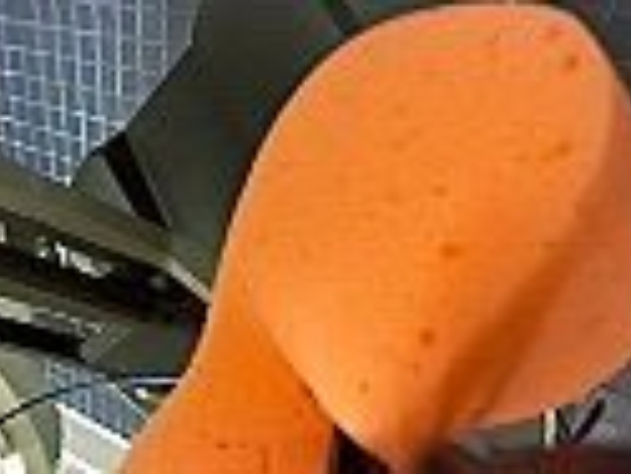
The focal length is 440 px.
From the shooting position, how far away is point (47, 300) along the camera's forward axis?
10.66 inches

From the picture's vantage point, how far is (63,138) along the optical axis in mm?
946

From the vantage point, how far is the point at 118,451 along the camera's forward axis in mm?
1133

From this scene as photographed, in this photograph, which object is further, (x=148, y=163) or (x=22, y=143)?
(x=22, y=143)

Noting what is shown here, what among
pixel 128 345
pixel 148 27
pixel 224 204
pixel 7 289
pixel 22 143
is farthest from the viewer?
pixel 22 143

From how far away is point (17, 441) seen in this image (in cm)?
58.1

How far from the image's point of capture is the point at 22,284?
26.1cm

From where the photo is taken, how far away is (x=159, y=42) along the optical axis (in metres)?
0.770

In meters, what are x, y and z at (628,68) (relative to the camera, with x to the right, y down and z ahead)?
(0.350, -0.189, 0.503)

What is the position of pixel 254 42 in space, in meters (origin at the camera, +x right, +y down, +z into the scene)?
(-0.053, -0.171, 0.388)

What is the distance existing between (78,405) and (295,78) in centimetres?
120.2

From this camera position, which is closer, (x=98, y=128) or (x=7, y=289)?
(x=7, y=289)

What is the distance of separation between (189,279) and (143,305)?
3.6cm

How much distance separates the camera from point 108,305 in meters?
0.294

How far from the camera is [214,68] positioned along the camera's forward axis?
42.0 cm

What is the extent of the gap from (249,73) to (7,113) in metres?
0.890

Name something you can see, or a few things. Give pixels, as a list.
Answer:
- orange sponge (456, 239)

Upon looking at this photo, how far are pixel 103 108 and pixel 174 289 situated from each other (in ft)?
2.294
